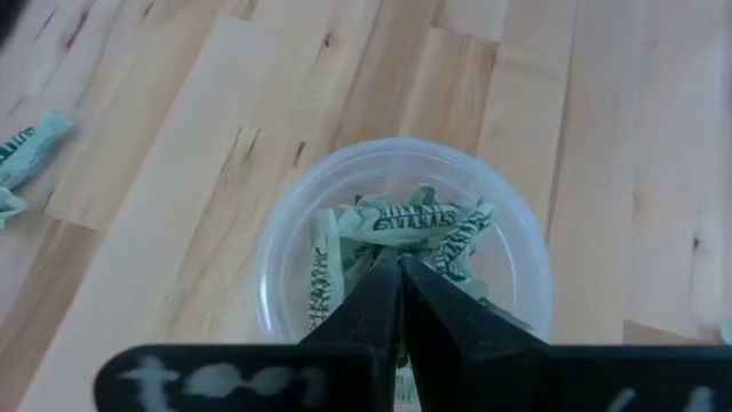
* **farther object (the surface at (x=252, y=340) | the surface at (x=195, y=132)):** The surface at (x=195, y=132).
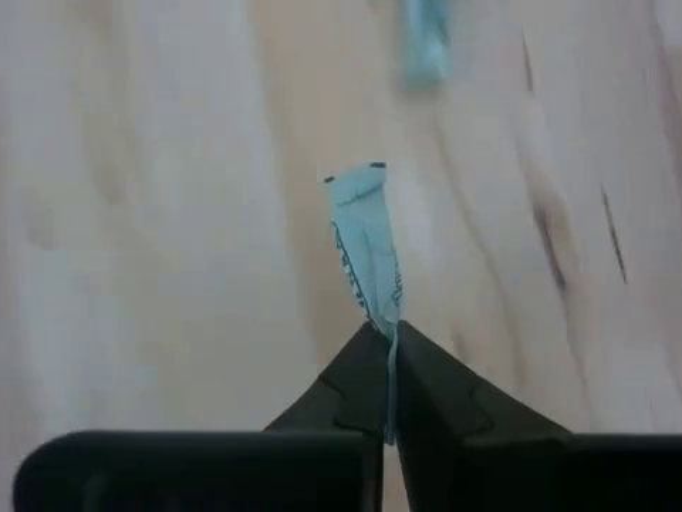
* **farther object (the surface at (x=34, y=205) | the surface at (x=583, y=461)):** The surface at (x=34, y=205).
